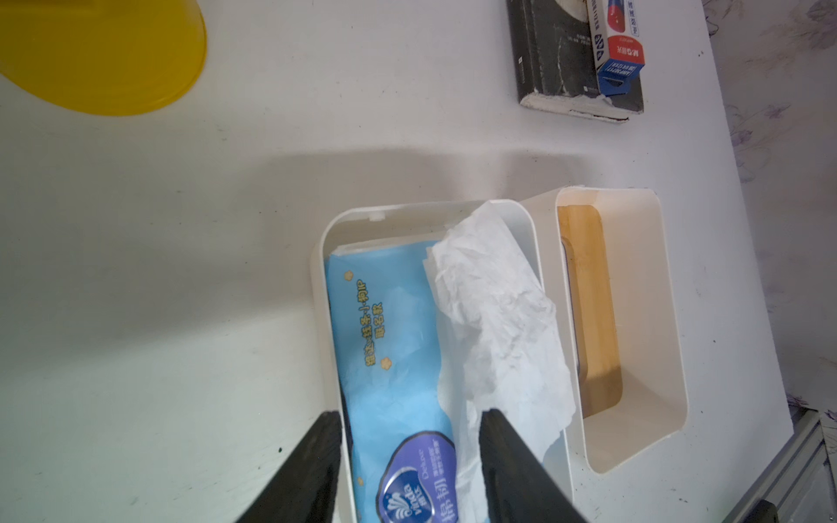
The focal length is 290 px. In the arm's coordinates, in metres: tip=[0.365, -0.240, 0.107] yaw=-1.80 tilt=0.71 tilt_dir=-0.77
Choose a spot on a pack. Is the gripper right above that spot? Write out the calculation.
Pack: at (389, 339)
Where the gripper would land: (380, 392)
Error right in the picture ≈ 0.003 m
Error up in the picture ≈ 0.021 m
Picture right, in the arm's axes = (cos(yaw), sin(yaw)) = (cos(-1.80), sin(-1.80)) = (-0.227, -0.974)
Picture up, in the arm's axes = (-sin(yaw), cos(yaw)) = (0.974, -0.227)
Move = error right * picture right + error up * picture up = 0.003 * (-0.227, -0.974) + 0.021 * (0.974, -0.227) = (0.020, -0.008) m
Goal = tip + move = (0.365, -0.240) + (0.020, -0.008) = (0.385, -0.248) m
Length of the move = sqrt(0.020^2 + (-0.008)^2) = 0.022 m
Lined up (within 0.02 m)? 0.022 >= 0.02, so no
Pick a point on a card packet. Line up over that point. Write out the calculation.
Card packet: at (618, 45)
Where the gripper would land: (380, 392)
Error right in the picture ≈ 0.226 m
Error up in the picture ≈ 0.251 m
Picture right, in the arm's axes = (cos(yaw), sin(yaw)) = (cos(-1.80), sin(-1.80)) = (-0.227, -0.974)
Picture up, in the arm's axes = (-sin(yaw), cos(yaw)) = (0.974, -0.227)
Move = error right * picture right + error up * picture up = 0.226 * (-0.227, -0.974) + 0.251 * (0.974, -0.227) = (0.193, -0.277) m
Goal = tip + move = (0.365, -0.240) + (0.193, -0.277) = (0.558, -0.517) m
Length of the move = sqrt(0.193^2 + (-0.277)^2) = 0.338 m
Lined up already (within 0.02 m)? 0.338 >= 0.02, so no
